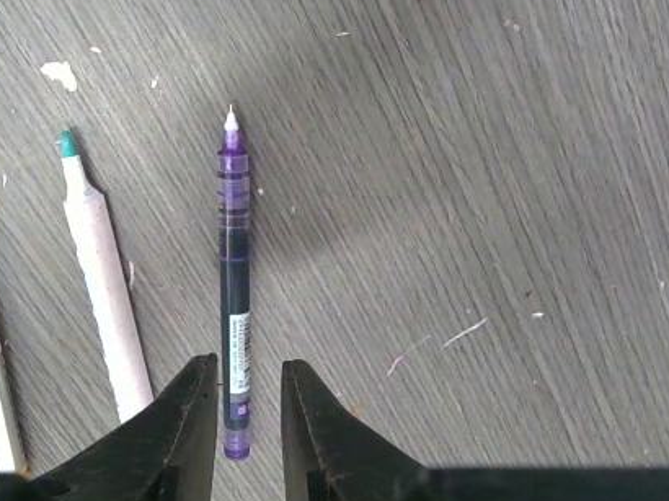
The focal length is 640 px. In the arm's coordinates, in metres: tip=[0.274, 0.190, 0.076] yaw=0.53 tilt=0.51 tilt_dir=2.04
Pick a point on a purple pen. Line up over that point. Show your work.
Purple pen: pixel (235, 193)
Where the gripper would land: (244, 286)
Offset right in the image ≈ -0.003 m
Offset up in the image ≈ 0.030 m
Image right, in the arm's axes = (cos(yaw), sin(yaw)) = (cos(0.53), sin(0.53)) = (0.863, 0.506)
Image up, in the arm's axes = (-sin(yaw), cos(yaw)) = (-0.506, 0.863)
Move = offset right · image right + offset up · image up = -0.003 · (0.863, 0.506) + 0.030 · (-0.506, 0.863) = (-0.018, 0.024) m
New position = tip + move = (0.274, 0.190) + (-0.018, 0.024) = (0.256, 0.214) m
Distance to move = √((-0.018)² + 0.024²) = 0.030 m
Lined up to begin with (within 0.02 m)? 0.030 ≥ 0.02, so no
